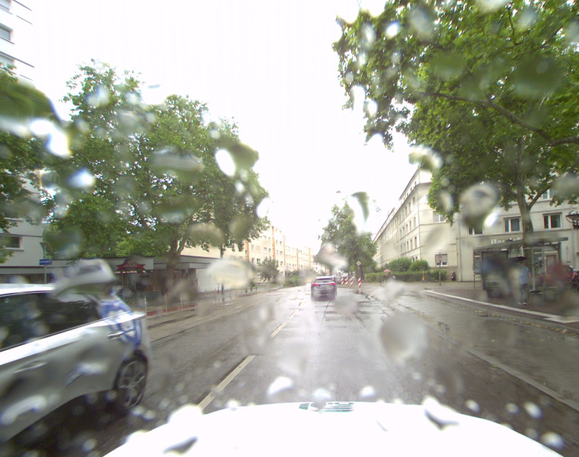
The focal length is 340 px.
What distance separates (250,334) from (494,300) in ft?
36.6

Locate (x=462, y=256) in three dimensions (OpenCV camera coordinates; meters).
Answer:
(19.11, 2.99, 35.31)

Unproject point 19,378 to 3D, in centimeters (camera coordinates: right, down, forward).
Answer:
(-198, 111, 258)

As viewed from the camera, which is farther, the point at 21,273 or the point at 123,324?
the point at 21,273

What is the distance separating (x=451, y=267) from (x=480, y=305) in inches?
1327

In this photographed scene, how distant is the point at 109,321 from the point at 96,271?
3455 centimetres

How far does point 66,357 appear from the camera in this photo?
3.05 m

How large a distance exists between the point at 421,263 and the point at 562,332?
34.3 meters

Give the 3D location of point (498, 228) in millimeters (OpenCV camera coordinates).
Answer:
(22080, -50, 33879)

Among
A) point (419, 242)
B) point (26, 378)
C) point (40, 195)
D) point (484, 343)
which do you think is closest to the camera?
point (26, 378)

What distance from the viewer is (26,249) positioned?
34.8 metres

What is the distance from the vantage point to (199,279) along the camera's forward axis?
132ft

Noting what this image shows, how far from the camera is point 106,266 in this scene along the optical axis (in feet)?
119

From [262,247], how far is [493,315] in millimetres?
68645

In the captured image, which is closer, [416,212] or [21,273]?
[21,273]

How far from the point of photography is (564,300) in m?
12.1

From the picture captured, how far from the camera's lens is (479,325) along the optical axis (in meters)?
9.12

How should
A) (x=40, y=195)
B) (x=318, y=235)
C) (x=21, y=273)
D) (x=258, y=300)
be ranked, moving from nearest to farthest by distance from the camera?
1. (x=258, y=300)
2. (x=40, y=195)
3. (x=21, y=273)
4. (x=318, y=235)

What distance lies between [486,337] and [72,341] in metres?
8.02

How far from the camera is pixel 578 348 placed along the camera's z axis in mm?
5776

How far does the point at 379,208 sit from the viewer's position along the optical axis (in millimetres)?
65716

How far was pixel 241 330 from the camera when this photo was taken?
9966 millimetres
